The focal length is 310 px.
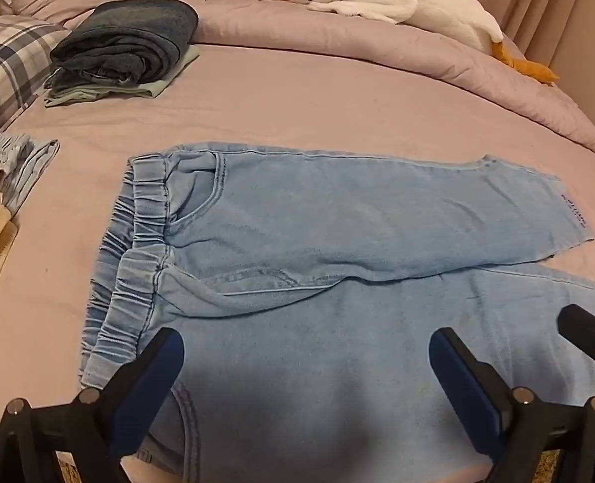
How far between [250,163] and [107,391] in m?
0.258

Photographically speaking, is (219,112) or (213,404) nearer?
(213,404)

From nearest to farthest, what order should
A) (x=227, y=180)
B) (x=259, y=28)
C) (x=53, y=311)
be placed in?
(x=53, y=311) < (x=227, y=180) < (x=259, y=28)

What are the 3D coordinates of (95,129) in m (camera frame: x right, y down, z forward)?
(-0.272, -0.150, 0.329)

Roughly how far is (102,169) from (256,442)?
1.021 ft

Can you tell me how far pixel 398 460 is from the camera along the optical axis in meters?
0.167

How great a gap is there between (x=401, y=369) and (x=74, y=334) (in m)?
0.257

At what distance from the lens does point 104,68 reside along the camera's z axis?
33.2 cm

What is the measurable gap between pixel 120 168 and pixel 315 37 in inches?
17.53

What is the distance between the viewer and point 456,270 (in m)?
0.267

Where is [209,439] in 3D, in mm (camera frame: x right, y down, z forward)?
(-58, 126, 162)

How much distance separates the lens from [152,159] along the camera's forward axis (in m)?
0.243

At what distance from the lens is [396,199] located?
0.315 meters

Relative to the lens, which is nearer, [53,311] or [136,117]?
[53,311]

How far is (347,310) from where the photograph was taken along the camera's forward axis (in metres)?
0.231

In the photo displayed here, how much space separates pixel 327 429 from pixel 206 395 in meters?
0.084

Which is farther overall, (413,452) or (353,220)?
(353,220)

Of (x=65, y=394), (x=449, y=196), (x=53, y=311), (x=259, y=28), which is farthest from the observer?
(x=259, y=28)

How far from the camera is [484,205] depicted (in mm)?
306

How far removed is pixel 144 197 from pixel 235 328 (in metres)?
0.132

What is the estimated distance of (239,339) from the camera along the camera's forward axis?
0.676 ft

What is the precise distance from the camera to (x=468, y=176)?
1.174ft

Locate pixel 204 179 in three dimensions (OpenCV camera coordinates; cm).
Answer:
(-8.7, -5.8, 27.7)
